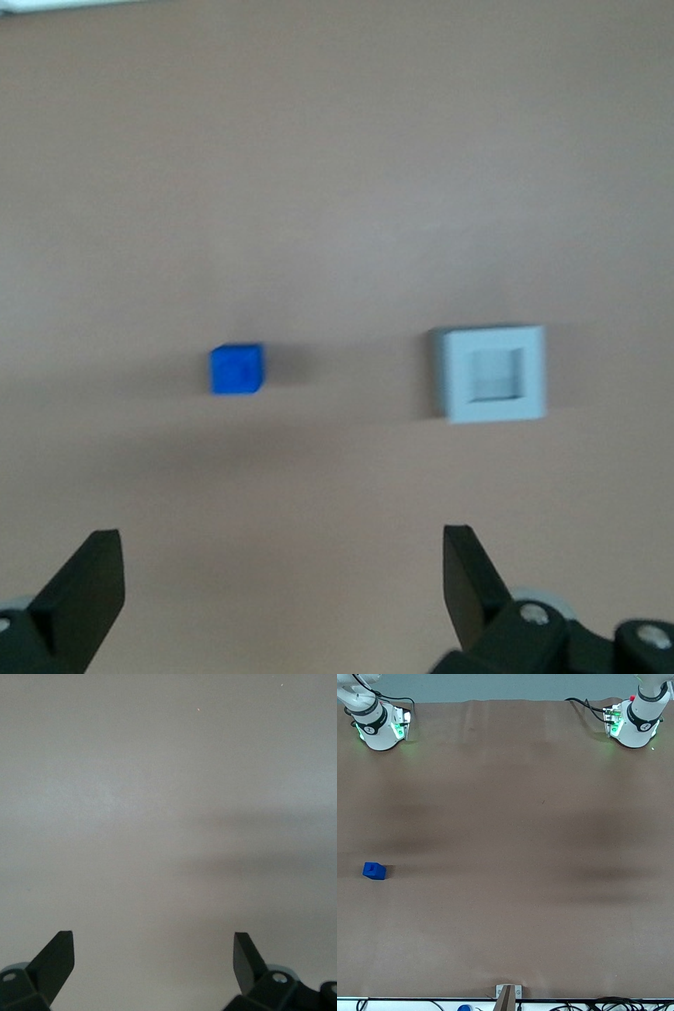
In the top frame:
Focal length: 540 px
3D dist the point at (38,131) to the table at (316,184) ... 31.5 cm
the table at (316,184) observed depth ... 59.3 cm
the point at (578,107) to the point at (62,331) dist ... 62.3 cm
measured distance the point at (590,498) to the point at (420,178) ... 41.1 cm
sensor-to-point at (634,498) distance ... 62.3 cm
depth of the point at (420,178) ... 59.2 cm
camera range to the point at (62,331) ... 60.7 cm
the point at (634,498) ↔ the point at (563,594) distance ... 13.9 cm
